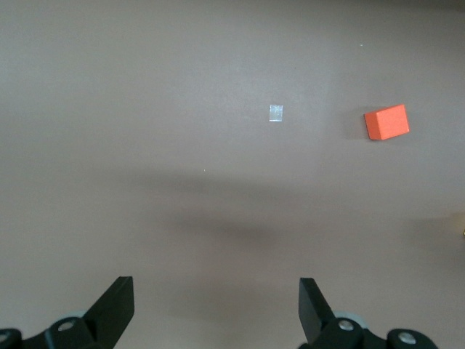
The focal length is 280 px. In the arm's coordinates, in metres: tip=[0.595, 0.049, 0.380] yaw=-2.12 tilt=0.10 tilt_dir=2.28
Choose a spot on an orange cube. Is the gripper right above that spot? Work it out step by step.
Orange cube: at (386, 123)
Going straight down, the gripper lands at: (235, 173)
Offset right in the picture ~ 0.261 m
Offset up in the picture ~ 0.091 m
Picture right, in the arm's axes = (cos(yaw), sin(yaw)) = (cos(-2.12), sin(-2.12)) = (-0.522, -0.853)
Picture up, in the arm's axes = (-sin(yaw), cos(yaw)) = (0.853, -0.522)
Move = offset right * picture right + offset up * picture up = 0.261 * (-0.522, -0.853) + 0.091 * (0.853, -0.522) = (-0.059, -0.270) m
Goal = tip + move = (0.595, 0.049) + (-0.059, -0.270) = (0.536, -0.221) m
Distance to move = sqrt((-0.059)**2 + (-0.270)**2) = 0.276 m
Lined up (within 0.02 m)? 0.276 >= 0.02, so no
